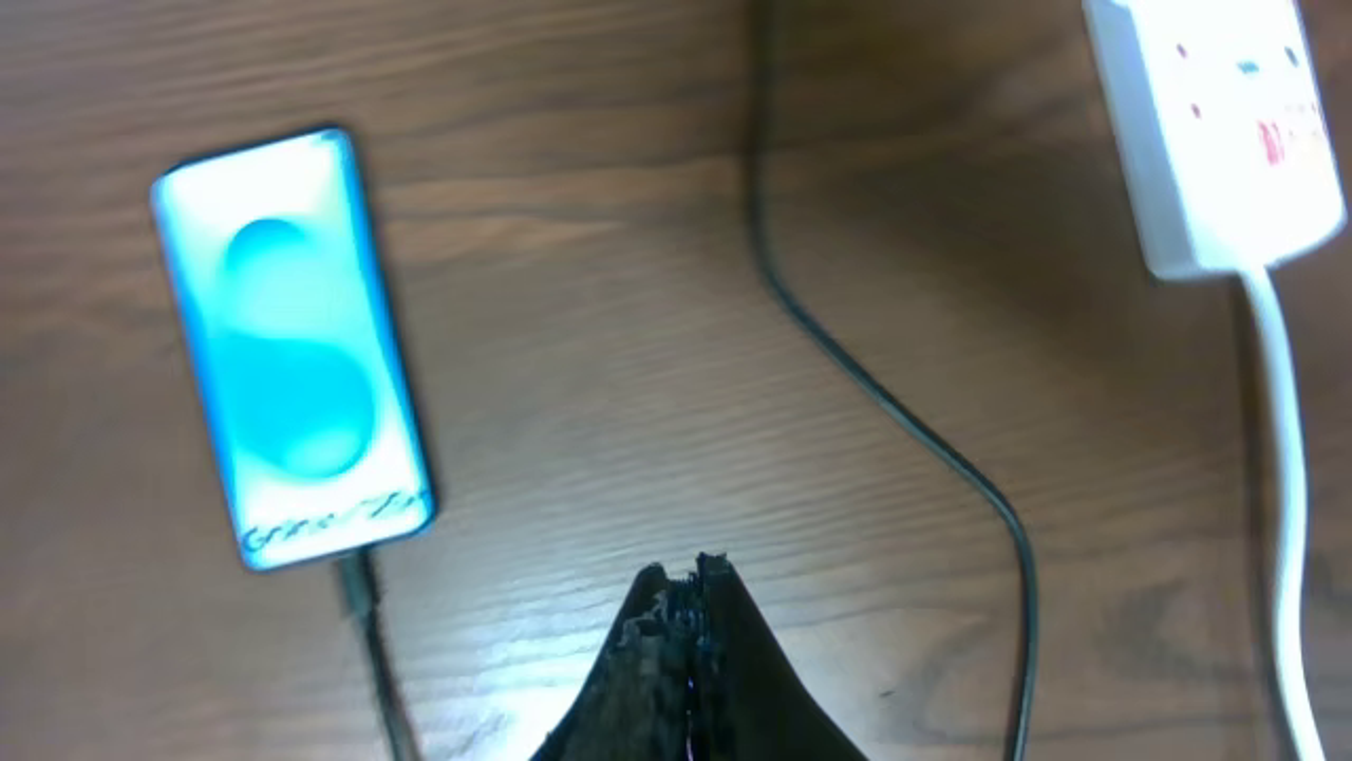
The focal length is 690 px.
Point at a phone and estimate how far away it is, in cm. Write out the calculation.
Position in the image: (260, 208)
Edges: (245, 146), (343, 551)
Span in pixels = √((343 − 245)² + (551 − 146)²) = 417 px
Actual span ≈ 15.8 cm
Depth = focal length × actual span / span in pixels = 690 × 15.8 / 417 = 26.1 cm
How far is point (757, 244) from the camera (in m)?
0.267
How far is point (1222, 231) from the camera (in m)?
0.244
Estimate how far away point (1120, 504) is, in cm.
26.3
